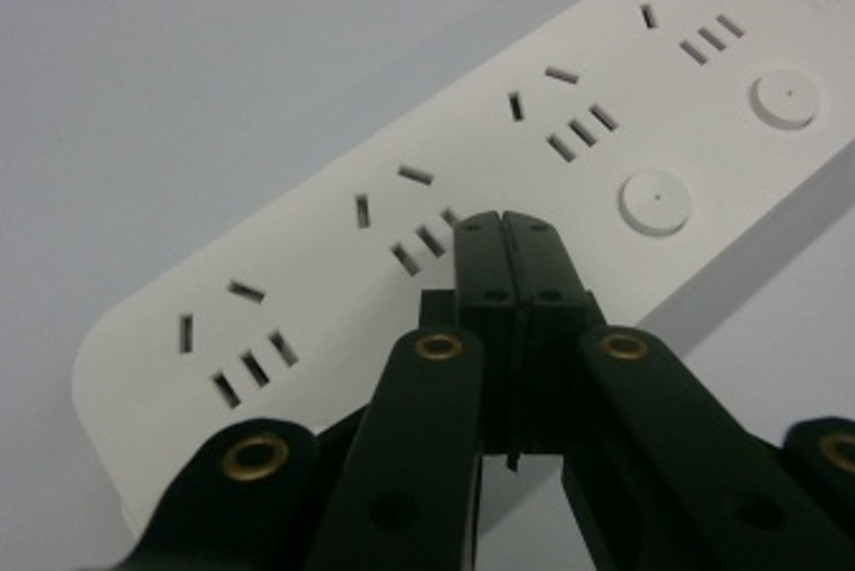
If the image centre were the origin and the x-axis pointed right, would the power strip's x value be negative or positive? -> Positive.
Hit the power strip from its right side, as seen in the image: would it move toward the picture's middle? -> Yes.
